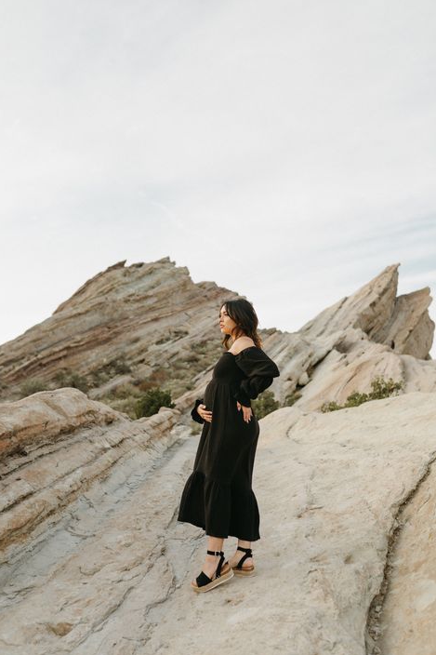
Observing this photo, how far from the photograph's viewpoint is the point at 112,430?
9782 mm

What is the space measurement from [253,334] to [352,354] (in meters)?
26.3

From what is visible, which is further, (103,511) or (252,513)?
(103,511)

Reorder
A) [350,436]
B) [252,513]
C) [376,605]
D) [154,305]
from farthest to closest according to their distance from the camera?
[154,305]
[350,436]
[252,513]
[376,605]

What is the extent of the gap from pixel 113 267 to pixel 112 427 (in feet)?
135

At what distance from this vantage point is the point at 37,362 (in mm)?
38449

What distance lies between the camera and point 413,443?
257 inches

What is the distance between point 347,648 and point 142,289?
44134 mm

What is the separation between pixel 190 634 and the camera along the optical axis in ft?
12.0

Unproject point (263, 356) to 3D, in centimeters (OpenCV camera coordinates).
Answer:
(40, 26, 459)

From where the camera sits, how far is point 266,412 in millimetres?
23492

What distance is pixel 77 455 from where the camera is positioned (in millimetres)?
7493

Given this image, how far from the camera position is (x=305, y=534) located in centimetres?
499

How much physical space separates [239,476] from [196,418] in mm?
727

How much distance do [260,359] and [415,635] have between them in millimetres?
2269

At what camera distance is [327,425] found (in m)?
11.0

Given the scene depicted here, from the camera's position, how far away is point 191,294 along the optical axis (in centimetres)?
4876

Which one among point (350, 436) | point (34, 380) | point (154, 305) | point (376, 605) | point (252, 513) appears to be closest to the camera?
point (376, 605)

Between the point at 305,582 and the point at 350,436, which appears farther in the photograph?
the point at 350,436

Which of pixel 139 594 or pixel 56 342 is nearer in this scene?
pixel 139 594

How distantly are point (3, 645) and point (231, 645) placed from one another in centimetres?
171

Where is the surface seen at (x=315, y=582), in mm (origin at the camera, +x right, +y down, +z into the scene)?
(744, 1945, 3972)

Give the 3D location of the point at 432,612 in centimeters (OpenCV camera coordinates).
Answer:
(142, 189, 346)
